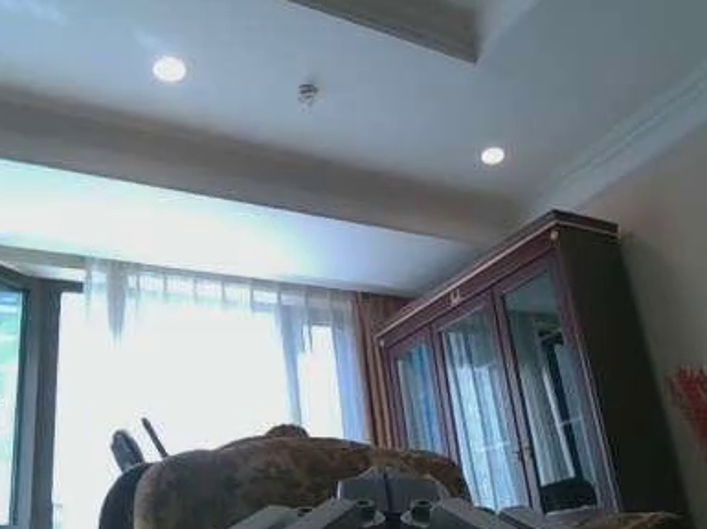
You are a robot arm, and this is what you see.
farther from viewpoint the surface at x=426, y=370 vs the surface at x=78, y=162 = The surface at x=426, y=370.
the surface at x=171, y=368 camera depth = 3.80 meters.
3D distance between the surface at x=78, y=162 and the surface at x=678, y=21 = 2.44 meters.
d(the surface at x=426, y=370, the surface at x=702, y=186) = 1.62 meters.
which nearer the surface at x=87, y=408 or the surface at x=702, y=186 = The surface at x=702, y=186.
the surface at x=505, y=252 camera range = 3.43 meters.
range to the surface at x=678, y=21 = 2.86 meters.
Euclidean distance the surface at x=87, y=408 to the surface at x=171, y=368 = 0.47 meters.
